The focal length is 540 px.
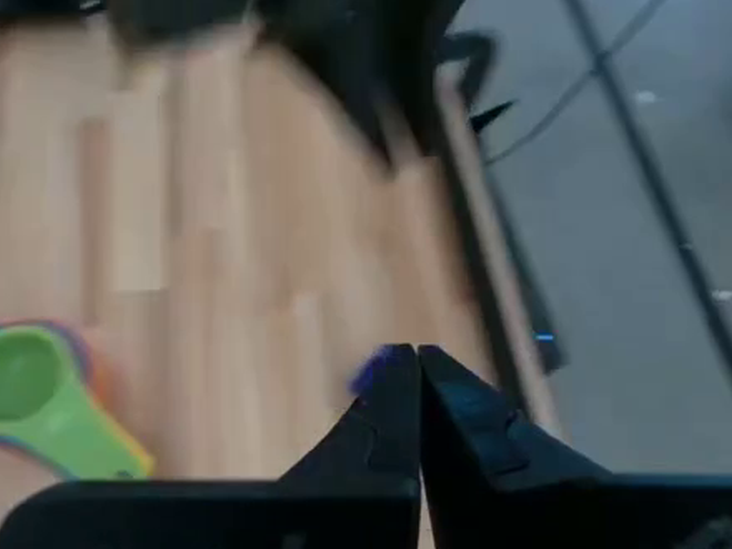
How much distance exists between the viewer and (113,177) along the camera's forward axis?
0.48 meters

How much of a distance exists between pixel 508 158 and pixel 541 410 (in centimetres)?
135.8

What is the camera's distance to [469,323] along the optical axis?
47.4cm

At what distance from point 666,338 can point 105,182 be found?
1497 mm

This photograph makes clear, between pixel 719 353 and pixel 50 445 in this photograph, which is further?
pixel 719 353

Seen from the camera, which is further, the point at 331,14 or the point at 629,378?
the point at 629,378

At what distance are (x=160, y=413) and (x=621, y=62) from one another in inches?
80.28

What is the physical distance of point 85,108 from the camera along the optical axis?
50.1cm

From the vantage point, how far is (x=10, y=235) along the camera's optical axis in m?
0.44

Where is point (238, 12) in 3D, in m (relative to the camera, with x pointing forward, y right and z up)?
(0.172, -0.040, 0.083)

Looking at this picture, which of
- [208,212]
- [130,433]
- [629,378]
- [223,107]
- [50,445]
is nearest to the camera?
[50,445]

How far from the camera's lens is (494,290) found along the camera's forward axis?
47.8 cm

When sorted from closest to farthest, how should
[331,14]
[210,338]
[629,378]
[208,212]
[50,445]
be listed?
[331,14] → [50,445] → [210,338] → [208,212] → [629,378]

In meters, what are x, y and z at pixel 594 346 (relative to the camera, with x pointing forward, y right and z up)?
(1.463, 0.615, -0.194)

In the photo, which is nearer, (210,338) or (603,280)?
(210,338)

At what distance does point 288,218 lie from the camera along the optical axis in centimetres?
48.8

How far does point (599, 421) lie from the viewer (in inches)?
54.30

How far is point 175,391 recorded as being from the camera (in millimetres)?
416

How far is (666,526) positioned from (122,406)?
428 mm

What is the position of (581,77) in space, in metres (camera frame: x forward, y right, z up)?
(1.865, 0.741, 0.678)

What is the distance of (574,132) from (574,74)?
0.849 ft

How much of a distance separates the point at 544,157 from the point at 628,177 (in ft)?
0.90

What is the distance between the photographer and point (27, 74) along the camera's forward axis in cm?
50.6
